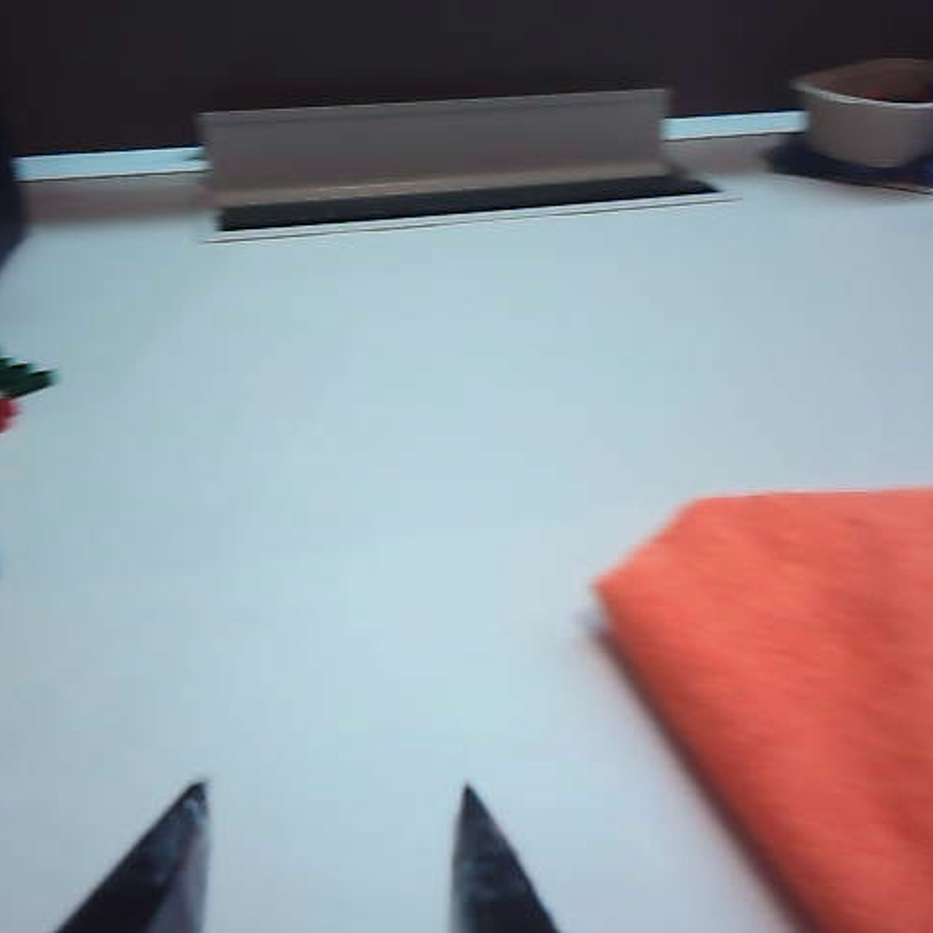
the bright orange microfibre cloth at (825, 642) separation from fingertips	22.0 cm
